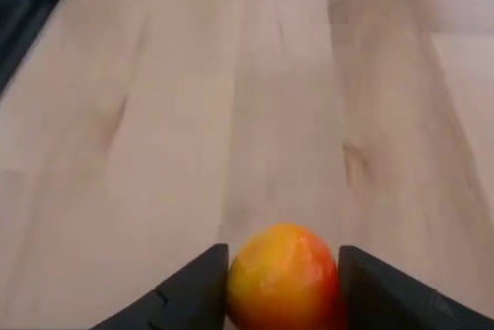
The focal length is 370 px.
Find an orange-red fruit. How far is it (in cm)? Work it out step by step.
Position in the image: (283, 288)
Edge pixels: (227, 296), (338, 278)
Size in pixels = sqrt((338 - 227)^2 + (296 - 278)^2) = 112 px
Actual size ≈ 2.7 cm
Depth = focal length * actual size / size in pixels = 370 * 2.7 / 112 = 8.9 cm
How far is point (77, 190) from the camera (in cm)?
13.8
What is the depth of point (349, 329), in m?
0.096
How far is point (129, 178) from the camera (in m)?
0.140
